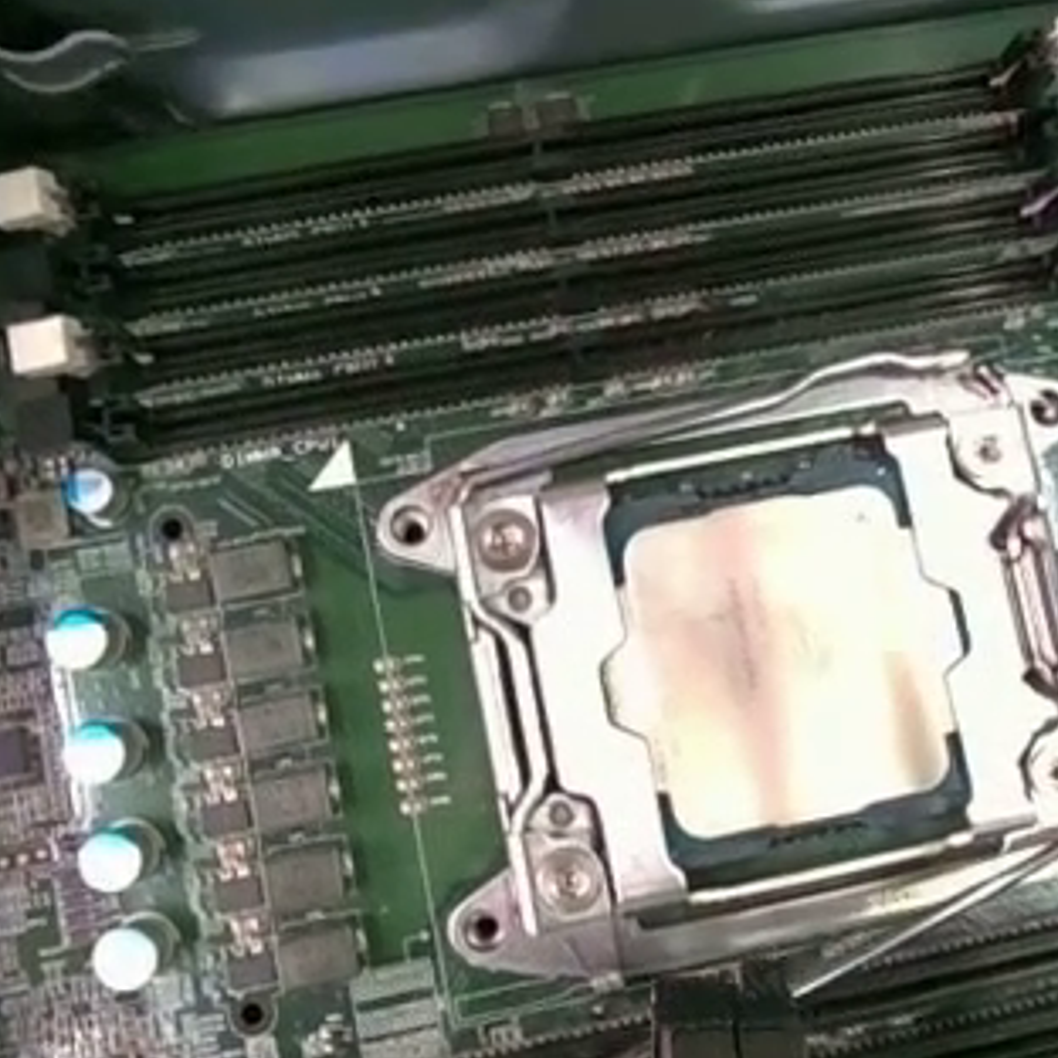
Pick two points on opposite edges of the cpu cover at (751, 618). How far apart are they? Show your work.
True span ≈ 7.4 cm
Edges: (703, 408), (824, 929)
Span in the image = √((824 − 703)² + (929 − 408)²) = 535 px
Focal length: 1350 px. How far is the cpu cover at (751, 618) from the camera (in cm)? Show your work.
Distance from the camera = focal length × true span ÷ span in the image = 1350 × 7.4 ÷ 535 = 18.7 cm
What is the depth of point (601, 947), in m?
0.181
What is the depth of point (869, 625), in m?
0.184
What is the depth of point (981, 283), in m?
0.197
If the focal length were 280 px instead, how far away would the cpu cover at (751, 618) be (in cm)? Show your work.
Distance from the camera = focal length × true span ÷ span in the image = 280 × 7.4 ÷ 535 = 3.9 cm
